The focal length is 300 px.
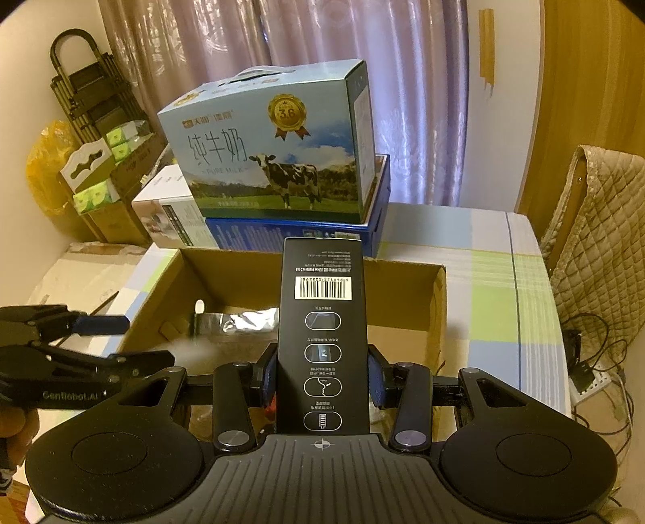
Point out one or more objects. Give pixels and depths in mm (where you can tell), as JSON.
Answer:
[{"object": "table", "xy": [484, 282], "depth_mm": 417}, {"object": "quilted cover", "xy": [605, 242]}, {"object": "tall black product box", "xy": [323, 323], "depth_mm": 130}, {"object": "foil pouch", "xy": [242, 323], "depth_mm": 371}, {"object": "cardboard box", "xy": [242, 278], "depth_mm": 390}]

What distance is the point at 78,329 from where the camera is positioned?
197 millimetres

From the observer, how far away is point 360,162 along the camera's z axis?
1.138 ft

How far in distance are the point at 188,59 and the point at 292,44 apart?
581mm

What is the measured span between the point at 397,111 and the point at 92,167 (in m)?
1.484

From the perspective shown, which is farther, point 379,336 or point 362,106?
point 379,336

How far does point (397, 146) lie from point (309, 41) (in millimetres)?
640

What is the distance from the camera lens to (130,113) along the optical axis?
1.422 metres

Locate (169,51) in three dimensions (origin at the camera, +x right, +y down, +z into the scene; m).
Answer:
(-0.808, -1.215, 1.109)

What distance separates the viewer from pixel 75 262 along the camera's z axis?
1179 millimetres

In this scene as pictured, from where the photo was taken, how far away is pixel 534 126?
37.0 cm

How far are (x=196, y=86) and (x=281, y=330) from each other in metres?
1.681

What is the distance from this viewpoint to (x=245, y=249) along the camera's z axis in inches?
20.02

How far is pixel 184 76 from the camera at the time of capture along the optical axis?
4.024 ft

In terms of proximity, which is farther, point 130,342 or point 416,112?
point 416,112

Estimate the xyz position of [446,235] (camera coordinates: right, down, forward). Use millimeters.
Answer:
(219, -78, 495)

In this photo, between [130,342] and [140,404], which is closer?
[140,404]

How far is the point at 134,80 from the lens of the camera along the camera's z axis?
4.230 ft
